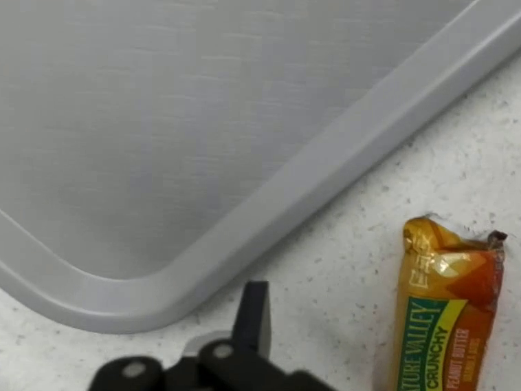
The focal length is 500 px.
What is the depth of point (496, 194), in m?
0.219
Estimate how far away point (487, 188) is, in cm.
21.7
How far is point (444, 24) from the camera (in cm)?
18.5
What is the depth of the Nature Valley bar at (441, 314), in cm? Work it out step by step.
Real size: about 4.2 cm
Edge pixels: (396, 309), (493, 320)
Size in the image = sqrt((493 - 396)^2 + (320 - 309)^2) = 98 px
Depth = focal length * real size / size in the image = 500 * 4.2 / 98 = 21.4 cm
